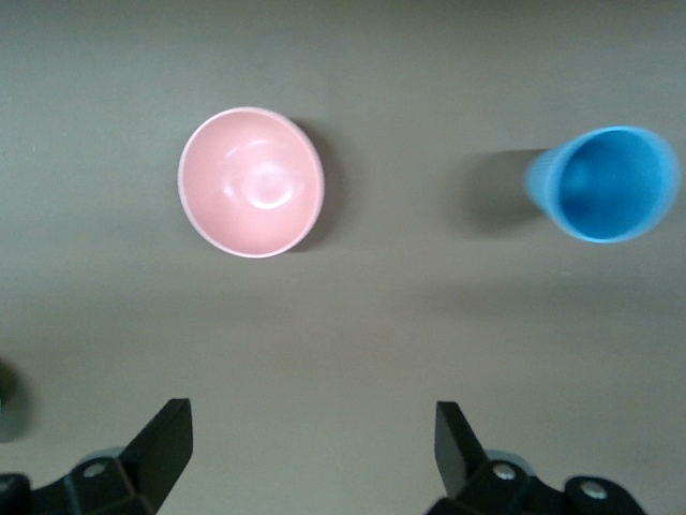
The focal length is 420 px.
1. gripper to the blue cup @ (606, 185): go left or go right?
right
2. How much up-down offset separates the blue cup @ (606, 185) from the TCP's approach line in the tool frame?
102 millimeters up
3. how much the gripper must go left-right, up-down and front-back for touching the pink bowl @ (251, 177)?
82 millimeters left, 112 millimeters up, 270 millimeters forward
4. Does the TCP fall short of the blue cup @ (606, 185) after 90 millimeters along its heading?
yes
